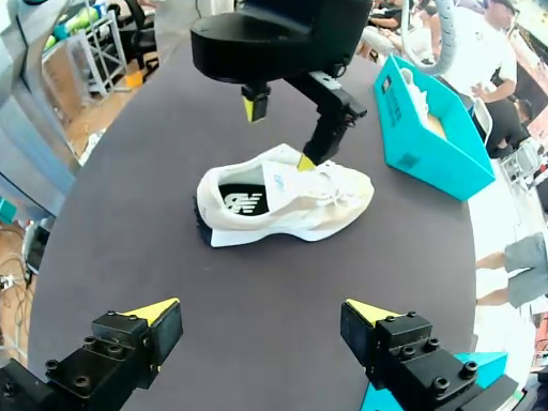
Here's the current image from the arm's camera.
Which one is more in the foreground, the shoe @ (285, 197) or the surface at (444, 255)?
shoe @ (285, 197)

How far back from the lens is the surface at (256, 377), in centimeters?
25.5

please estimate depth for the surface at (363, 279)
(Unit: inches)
13.6

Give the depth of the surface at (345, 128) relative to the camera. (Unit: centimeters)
16.1

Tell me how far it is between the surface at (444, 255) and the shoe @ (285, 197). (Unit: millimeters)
406

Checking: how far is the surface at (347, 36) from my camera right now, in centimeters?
11.4

